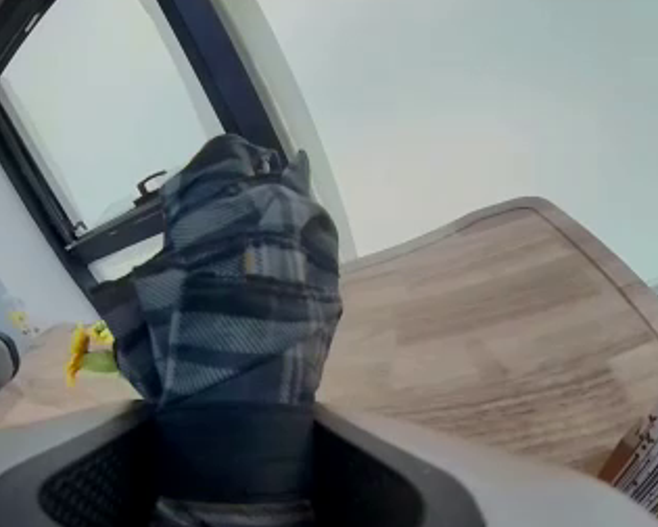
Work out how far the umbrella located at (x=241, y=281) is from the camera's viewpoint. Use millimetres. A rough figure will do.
87 mm
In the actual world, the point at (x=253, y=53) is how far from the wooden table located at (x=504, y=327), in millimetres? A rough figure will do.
730 mm
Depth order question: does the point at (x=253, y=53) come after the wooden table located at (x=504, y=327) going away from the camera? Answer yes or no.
yes
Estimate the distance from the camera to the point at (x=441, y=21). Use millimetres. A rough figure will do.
607 mm
